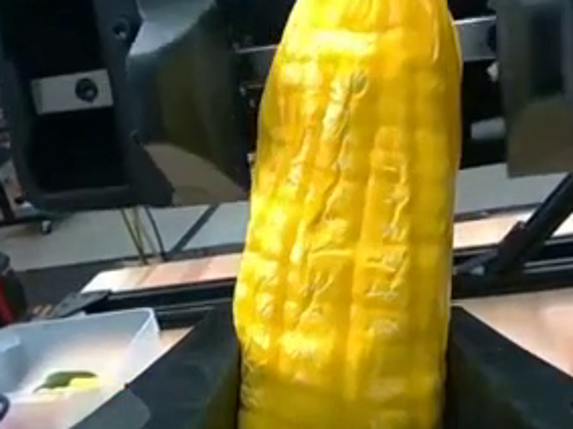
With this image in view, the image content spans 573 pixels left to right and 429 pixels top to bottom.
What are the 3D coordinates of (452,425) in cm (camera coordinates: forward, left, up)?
(8.9, -2.2, -2.9)

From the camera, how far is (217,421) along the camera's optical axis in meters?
0.076

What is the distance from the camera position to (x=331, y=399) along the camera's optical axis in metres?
0.082

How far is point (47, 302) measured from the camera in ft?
10.191

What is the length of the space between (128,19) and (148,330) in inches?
19.60

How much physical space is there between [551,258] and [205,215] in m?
3.228

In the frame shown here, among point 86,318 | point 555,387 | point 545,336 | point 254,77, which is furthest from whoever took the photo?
point 86,318

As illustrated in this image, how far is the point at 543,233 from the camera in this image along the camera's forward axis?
59.7 centimetres

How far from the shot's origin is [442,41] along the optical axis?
0.088 meters

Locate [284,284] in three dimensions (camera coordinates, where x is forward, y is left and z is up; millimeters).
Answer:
(86, 0, -9)

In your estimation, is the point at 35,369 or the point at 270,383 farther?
the point at 35,369

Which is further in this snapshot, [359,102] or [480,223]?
[480,223]

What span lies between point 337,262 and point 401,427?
0.022 m

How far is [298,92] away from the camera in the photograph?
0.289 feet

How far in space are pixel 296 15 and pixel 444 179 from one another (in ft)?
0.101

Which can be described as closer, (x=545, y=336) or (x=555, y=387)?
(x=555, y=387)

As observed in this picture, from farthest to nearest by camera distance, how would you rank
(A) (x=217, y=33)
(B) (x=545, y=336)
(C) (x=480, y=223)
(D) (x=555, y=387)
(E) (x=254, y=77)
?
(C) (x=480, y=223) → (B) (x=545, y=336) → (E) (x=254, y=77) → (A) (x=217, y=33) → (D) (x=555, y=387)

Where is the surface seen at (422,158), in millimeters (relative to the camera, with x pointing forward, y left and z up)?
(86, -18, 7)

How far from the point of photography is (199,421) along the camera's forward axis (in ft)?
0.223

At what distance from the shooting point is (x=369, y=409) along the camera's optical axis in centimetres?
8.1

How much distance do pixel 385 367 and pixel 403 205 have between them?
0.021m

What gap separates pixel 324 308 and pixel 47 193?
11.4 centimetres

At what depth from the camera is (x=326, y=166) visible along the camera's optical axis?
85mm
